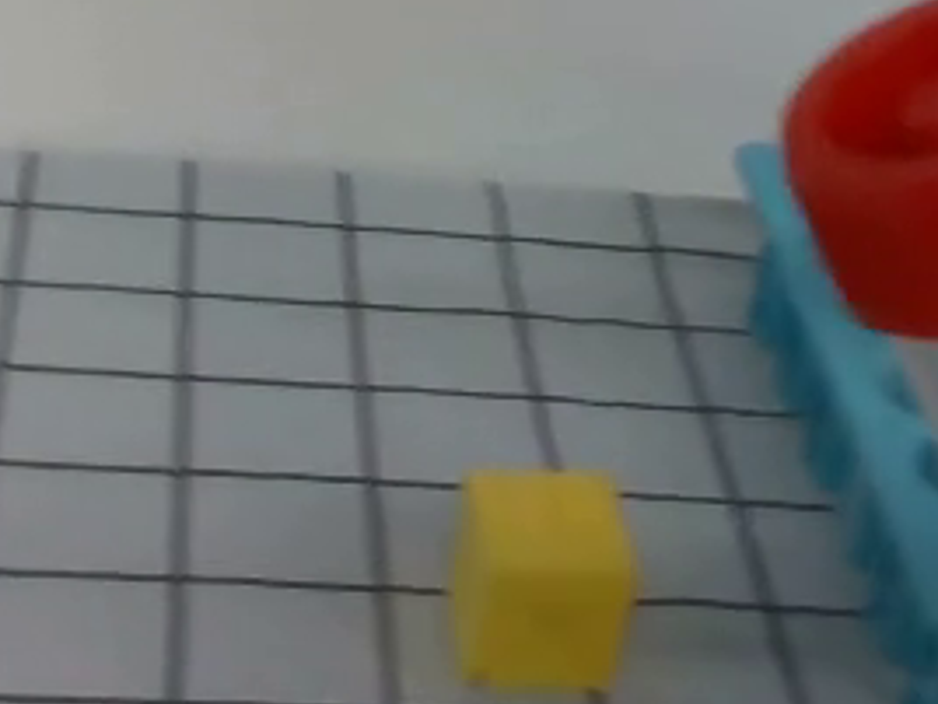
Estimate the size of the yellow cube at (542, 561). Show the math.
Actual size ~ 5.1 cm
Edges: (542, 471), (542, 691)
Size in the image = 691 - 471 = 220 px
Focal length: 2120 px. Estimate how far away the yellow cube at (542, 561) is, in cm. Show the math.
Depth = focal length * actual size / size in the image = 2120 * 5.1 / 220 = 49.1 cm
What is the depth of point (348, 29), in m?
0.662
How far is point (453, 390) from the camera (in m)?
0.603
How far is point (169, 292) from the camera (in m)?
0.626
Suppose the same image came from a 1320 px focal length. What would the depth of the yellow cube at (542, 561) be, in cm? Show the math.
Depth = focal length * actual size / size in the image = 1320 * 5.1 / 220 = 30.6 cm
